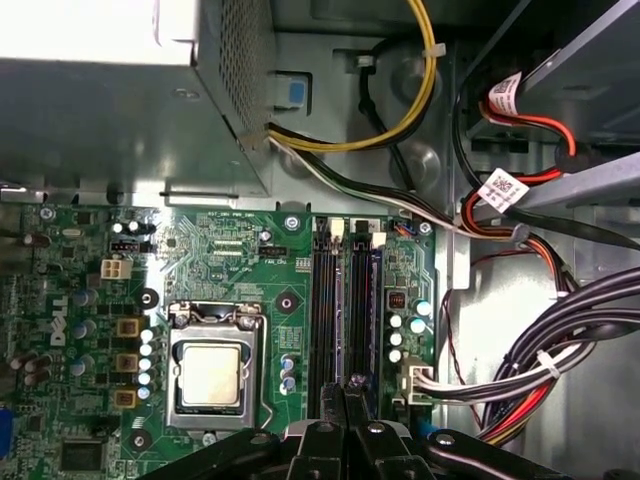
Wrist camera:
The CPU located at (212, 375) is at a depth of 21 cm.
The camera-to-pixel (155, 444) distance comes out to 21 cm.
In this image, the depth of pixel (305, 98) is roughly 23 cm.
